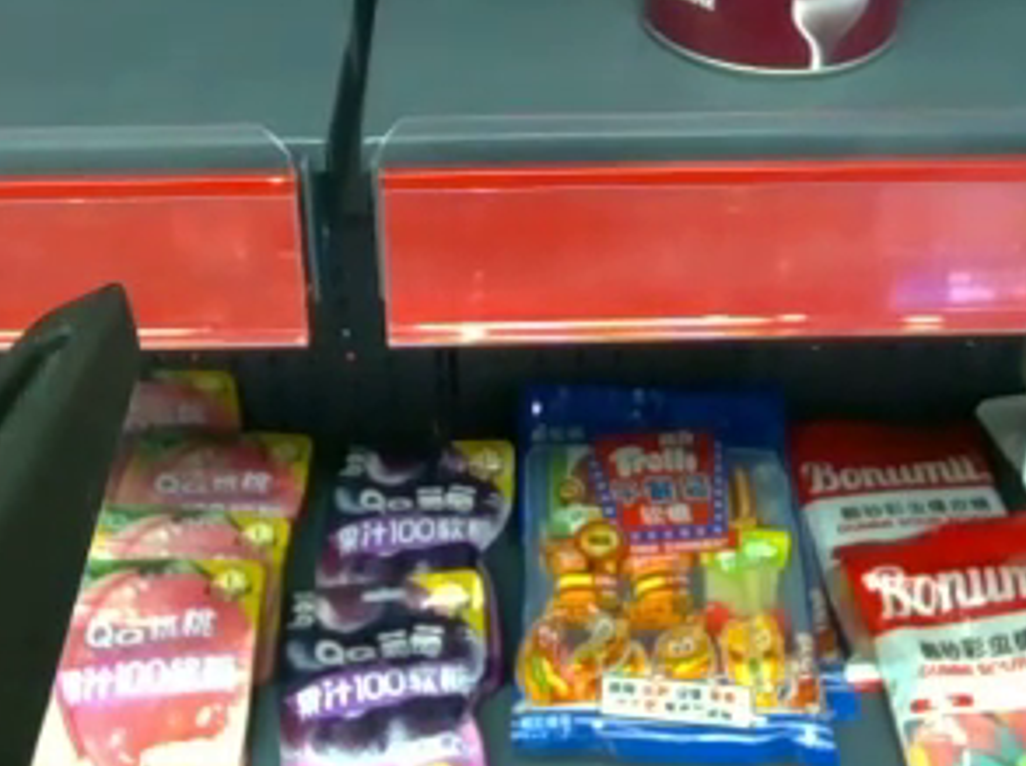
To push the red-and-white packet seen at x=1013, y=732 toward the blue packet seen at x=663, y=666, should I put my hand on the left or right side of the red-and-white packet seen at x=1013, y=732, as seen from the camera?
right
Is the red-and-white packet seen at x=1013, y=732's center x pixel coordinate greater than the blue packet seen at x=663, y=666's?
yes
